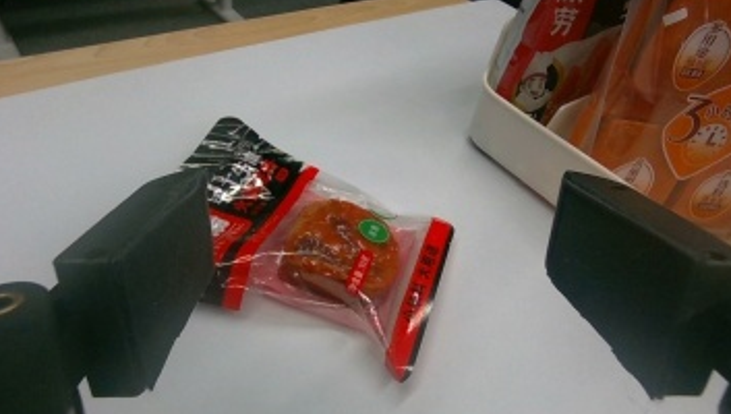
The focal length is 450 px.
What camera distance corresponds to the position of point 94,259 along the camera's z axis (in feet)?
0.202

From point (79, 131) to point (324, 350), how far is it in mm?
203

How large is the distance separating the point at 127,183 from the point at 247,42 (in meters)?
0.210

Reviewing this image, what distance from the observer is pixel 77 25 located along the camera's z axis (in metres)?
1.535

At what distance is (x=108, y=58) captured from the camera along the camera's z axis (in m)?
0.351

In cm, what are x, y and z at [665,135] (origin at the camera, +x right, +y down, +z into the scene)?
(18.1, -4.3, 27.5)

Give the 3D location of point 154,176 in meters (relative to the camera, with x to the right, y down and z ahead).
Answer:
(-0.123, -0.017, 0.259)

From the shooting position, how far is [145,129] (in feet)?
0.932

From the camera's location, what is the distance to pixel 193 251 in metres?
0.084

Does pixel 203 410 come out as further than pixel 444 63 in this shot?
No

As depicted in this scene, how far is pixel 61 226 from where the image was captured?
0.222 metres

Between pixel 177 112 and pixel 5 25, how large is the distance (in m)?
1.638

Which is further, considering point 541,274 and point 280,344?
point 541,274

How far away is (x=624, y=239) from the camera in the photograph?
83 mm

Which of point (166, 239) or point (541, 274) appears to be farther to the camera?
point (541, 274)

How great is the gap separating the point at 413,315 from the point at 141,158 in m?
0.184

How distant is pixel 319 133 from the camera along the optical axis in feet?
1.048
